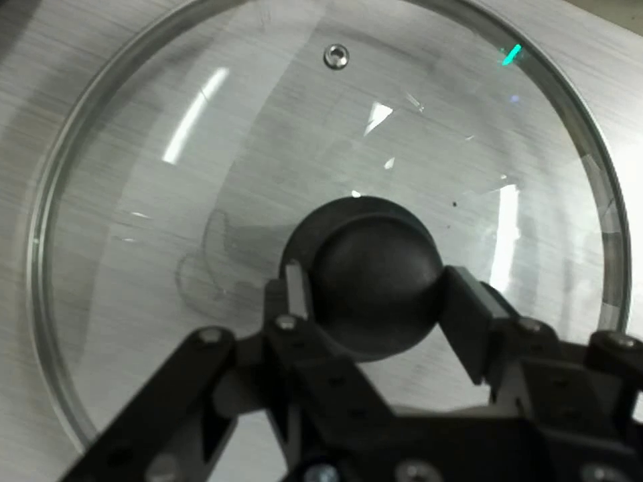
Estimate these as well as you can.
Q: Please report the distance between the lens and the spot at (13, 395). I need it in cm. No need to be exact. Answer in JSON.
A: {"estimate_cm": 22}
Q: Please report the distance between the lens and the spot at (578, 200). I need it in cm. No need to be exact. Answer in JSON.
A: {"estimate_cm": 26}
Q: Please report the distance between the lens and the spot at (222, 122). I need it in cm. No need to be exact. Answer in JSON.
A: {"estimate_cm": 23}
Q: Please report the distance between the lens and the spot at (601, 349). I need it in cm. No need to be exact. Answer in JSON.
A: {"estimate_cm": 12}
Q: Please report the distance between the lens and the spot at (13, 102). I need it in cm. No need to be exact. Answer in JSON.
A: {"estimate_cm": 22}
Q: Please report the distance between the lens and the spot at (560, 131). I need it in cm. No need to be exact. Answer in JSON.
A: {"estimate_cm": 25}
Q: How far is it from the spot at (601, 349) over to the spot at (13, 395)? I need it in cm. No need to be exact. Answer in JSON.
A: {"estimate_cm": 24}
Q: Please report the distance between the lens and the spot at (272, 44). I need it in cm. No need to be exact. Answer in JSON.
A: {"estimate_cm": 23}
